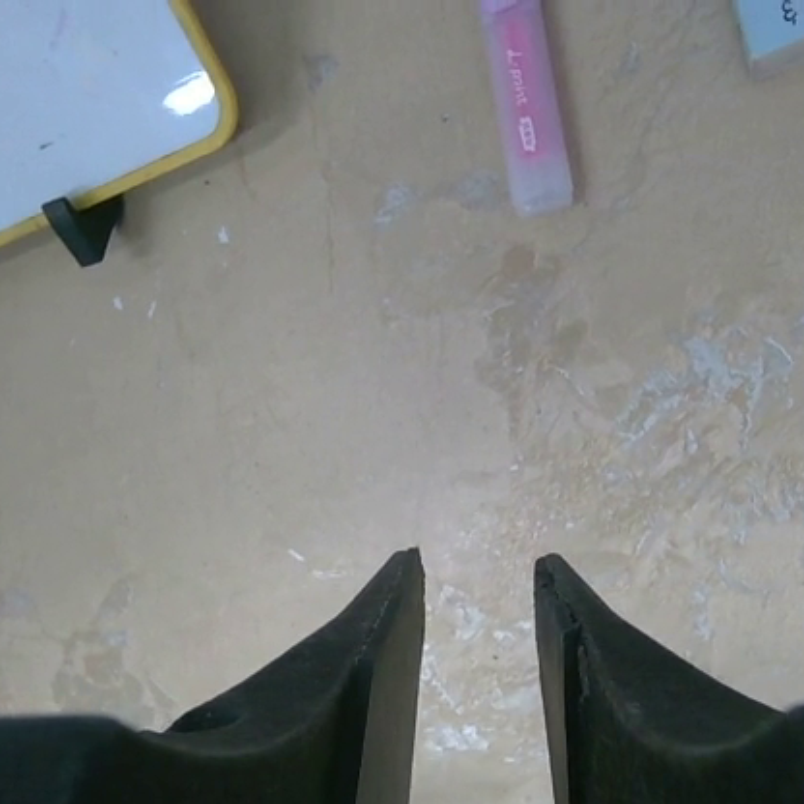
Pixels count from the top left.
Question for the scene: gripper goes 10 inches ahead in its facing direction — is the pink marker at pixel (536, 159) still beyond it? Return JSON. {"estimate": false}
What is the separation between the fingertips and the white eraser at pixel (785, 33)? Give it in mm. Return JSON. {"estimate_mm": 209}
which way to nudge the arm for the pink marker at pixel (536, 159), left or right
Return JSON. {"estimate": "right"}
